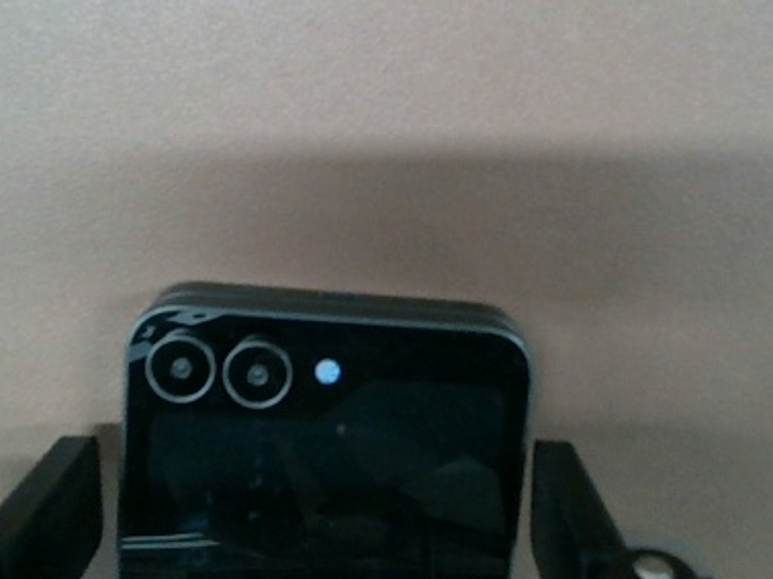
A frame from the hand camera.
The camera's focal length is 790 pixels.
Query: Distance between end-effector fingertips and the black phone? Reply in plain English.
Result: 0.026 metres in a straight line.
